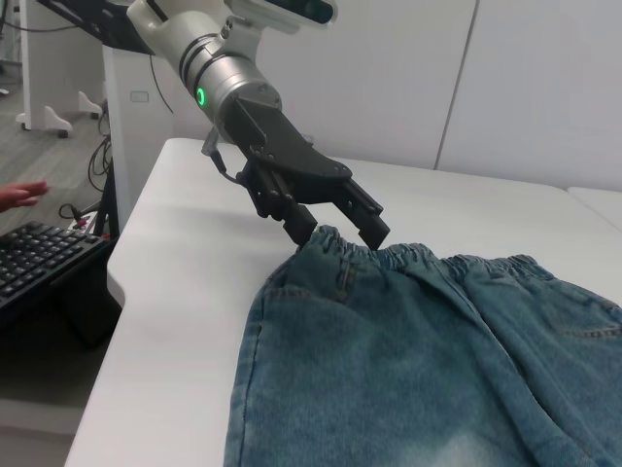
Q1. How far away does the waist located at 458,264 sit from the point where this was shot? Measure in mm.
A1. around 556 mm

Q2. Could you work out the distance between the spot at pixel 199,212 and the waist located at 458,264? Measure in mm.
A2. around 263 mm

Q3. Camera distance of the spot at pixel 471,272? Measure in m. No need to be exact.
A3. around 0.54 m

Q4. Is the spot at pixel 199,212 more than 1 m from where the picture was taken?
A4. no

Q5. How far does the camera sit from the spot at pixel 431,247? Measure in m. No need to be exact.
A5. around 0.61 m

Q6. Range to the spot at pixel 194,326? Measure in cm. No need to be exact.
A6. around 42 cm

